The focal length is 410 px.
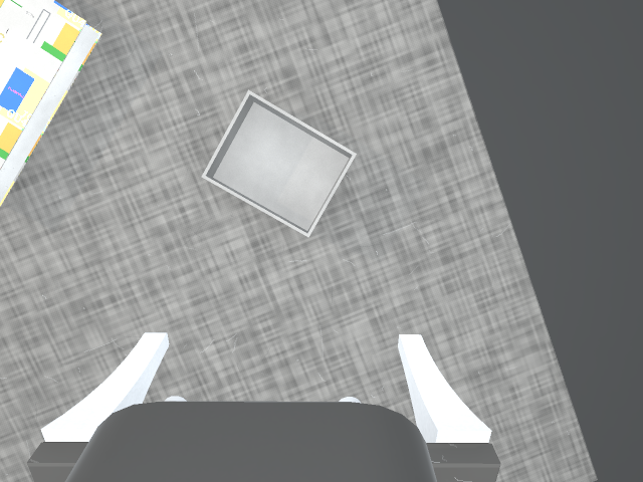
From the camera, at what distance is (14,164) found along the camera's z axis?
1.155 ft

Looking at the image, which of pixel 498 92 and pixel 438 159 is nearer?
pixel 438 159

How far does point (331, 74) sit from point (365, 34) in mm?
46

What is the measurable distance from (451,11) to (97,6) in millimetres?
1156

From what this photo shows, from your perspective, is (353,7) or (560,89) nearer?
(353,7)

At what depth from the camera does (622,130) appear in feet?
4.193

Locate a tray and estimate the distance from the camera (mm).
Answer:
(278,164), 368 mm

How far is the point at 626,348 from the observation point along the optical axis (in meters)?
1.355

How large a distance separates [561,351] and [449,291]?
1.213 m

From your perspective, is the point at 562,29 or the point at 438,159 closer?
the point at 438,159

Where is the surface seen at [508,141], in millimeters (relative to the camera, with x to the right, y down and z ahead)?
(585, -312, 1268)

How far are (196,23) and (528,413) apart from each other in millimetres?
485

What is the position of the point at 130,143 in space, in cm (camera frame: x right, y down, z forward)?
(-17.2, -8.8, 36.5)

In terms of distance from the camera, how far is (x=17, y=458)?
39.1 centimetres

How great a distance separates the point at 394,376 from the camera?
39.7 cm

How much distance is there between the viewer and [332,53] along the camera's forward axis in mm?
363

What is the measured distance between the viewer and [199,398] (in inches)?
15.42

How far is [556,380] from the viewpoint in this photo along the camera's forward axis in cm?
40.4
